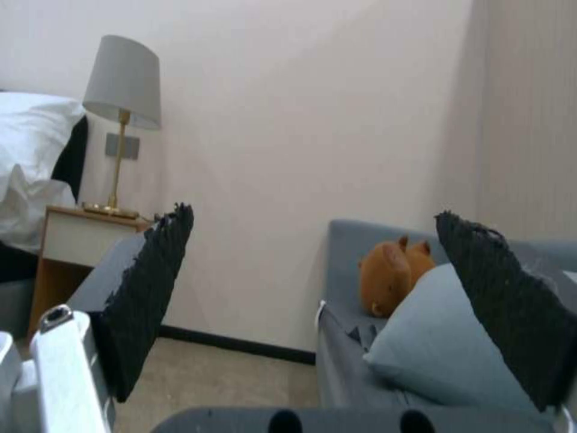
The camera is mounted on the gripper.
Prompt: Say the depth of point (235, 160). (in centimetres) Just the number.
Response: 158.7

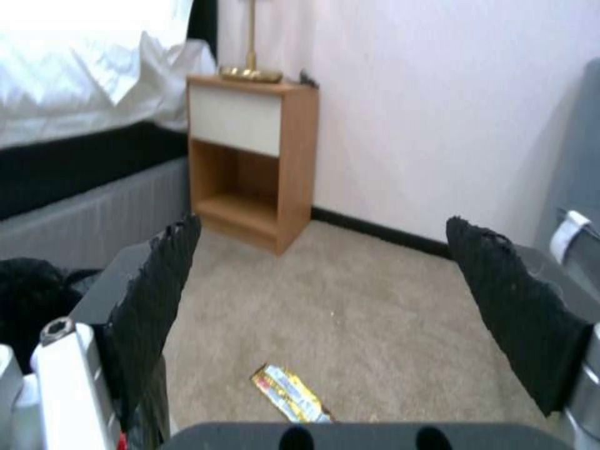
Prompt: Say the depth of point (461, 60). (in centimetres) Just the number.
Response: 102.9

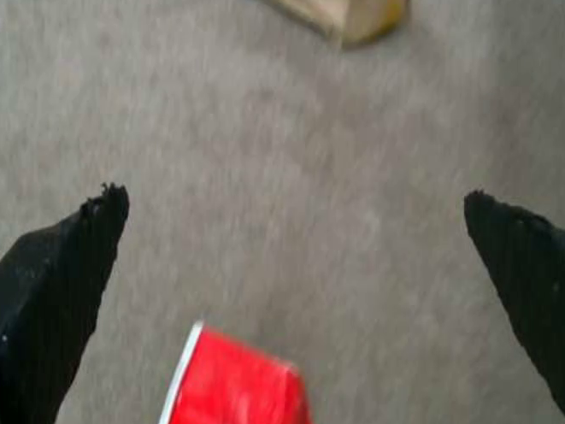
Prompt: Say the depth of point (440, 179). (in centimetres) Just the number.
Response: 35.2

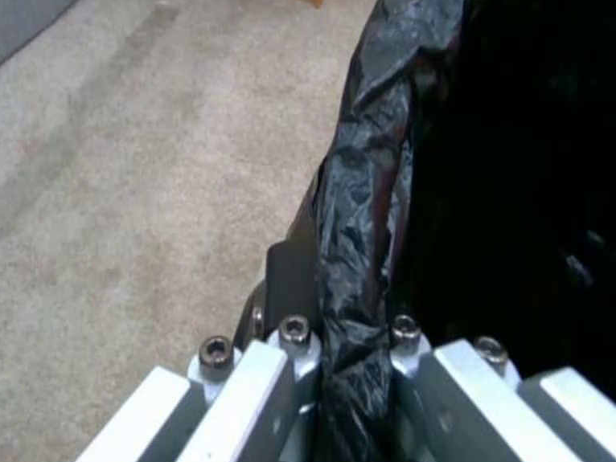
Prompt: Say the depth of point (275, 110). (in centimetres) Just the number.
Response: 68.3

